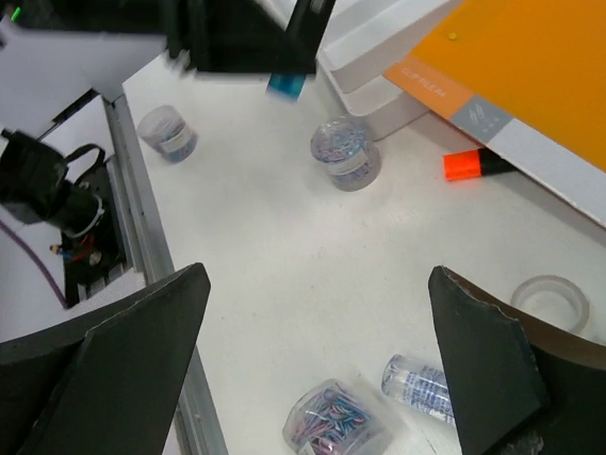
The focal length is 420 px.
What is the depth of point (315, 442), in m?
0.282
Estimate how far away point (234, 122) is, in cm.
56.4
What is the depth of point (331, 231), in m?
0.421
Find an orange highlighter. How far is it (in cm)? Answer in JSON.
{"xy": [476, 163], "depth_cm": 37.5}
